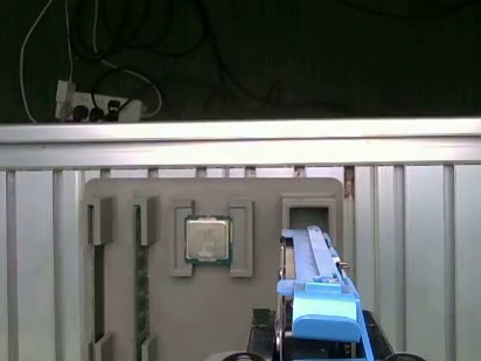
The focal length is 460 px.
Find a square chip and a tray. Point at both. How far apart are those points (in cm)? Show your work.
Square chip: at (207, 240), depth ≈ 35.5 cm
Tray: at (147, 275), depth ≈ 36.4 cm
Gap across the image ≈ 5.7 cm
Depth gap = 36.4 − 35.5 = 0.9 cm
Distance = √(gap across the image² + depth gap²) = √(5.7² + 0.9²) = 5.8 cm
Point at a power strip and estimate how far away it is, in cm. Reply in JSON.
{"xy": [100, 105], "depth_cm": 121.7}
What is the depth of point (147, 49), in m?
1.219
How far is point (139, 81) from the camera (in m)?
1.220
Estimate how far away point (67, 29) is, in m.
1.228
